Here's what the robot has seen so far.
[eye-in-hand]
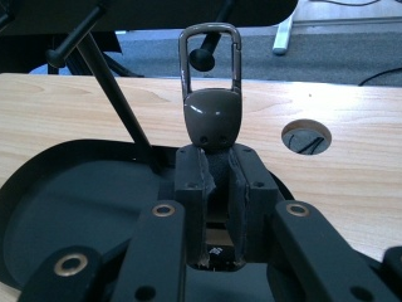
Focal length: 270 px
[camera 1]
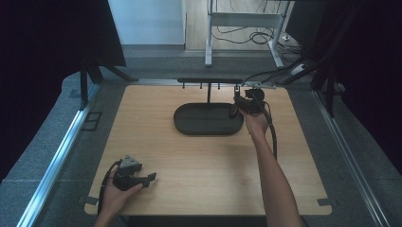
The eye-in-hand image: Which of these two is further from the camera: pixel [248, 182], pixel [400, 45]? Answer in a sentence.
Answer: Pixel [400, 45] is further away.
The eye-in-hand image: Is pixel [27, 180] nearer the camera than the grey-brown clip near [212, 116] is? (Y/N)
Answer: N.
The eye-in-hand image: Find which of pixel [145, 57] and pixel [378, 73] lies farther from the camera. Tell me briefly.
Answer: Pixel [145, 57], I'd say.
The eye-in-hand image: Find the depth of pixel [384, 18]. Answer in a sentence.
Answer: It's 1.41 m away.
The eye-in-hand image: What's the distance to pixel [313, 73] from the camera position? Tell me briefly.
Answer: Estimated at 1.26 m.
